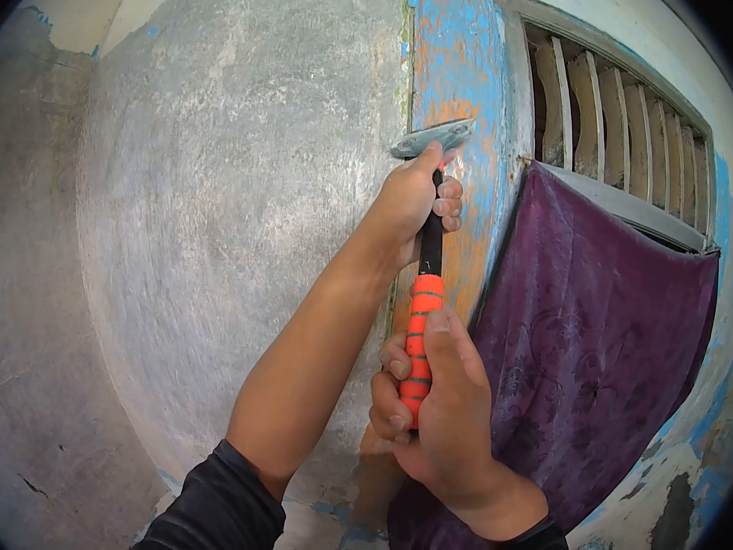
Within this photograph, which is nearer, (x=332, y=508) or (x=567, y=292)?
(x=567, y=292)

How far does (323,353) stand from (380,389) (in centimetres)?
6.2

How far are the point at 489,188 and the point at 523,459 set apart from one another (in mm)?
472

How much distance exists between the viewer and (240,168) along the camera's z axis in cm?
35.0

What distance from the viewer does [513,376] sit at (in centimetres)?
36.3

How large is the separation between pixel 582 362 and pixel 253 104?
24.55 inches

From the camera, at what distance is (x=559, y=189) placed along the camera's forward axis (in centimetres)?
29.1

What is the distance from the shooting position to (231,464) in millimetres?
184

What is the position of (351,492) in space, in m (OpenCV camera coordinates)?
(-0.025, 0.500, 0.509)

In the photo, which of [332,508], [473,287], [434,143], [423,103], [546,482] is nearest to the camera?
[434,143]

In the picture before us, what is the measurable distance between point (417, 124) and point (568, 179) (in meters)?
0.230

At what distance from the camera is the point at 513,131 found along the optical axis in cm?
30.7

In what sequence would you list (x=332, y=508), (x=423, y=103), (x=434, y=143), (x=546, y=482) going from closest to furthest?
(x=434, y=143) < (x=423, y=103) < (x=546, y=482) < (x=332, y=508)

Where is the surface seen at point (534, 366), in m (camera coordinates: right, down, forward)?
(0.255, 0.133, 0.354)

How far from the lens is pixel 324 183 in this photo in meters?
0.346

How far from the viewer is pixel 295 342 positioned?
0.223m

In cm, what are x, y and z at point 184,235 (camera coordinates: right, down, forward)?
(-29.3, -6.7, 38.5)

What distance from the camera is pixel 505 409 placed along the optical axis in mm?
383

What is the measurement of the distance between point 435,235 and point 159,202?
441mm

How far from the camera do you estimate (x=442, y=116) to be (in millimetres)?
308

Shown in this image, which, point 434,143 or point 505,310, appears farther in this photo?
point 505,310

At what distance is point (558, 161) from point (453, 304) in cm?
28.4
